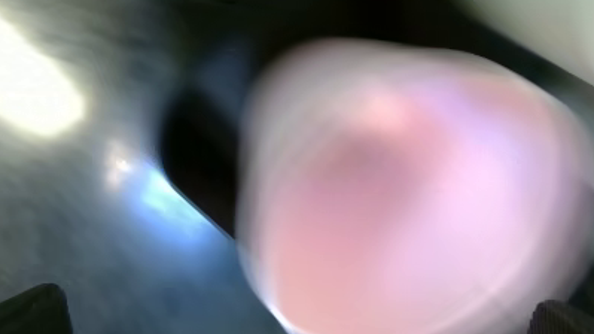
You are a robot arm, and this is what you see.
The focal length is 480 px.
Which lies at the greater depth: the spot at pixel (49, 252) or the spot at pixel (18, 43)?
spot at pixel (49, 252)

please estimate depth for the spot at pixel (183, 26)
I need it in meters. No need to be exact. Digits only.
0.19

Estimate the distance from the camera to the spot at pixel (45, 227). I need it in meters. No need to be exact. Digits only.
0.20

Depth to the spot at pixel (107, 45), please. I need it in meters. No need to be exact. Digits only.
0.19

what is distance of the spot at pixel (24, 130) to the camera
I need it in meters. No need to be exact. Digits only.
0.19

The spot at pixel (289, 30) — depth? I need it in meters. No need to be exact. Digits only.
0.20

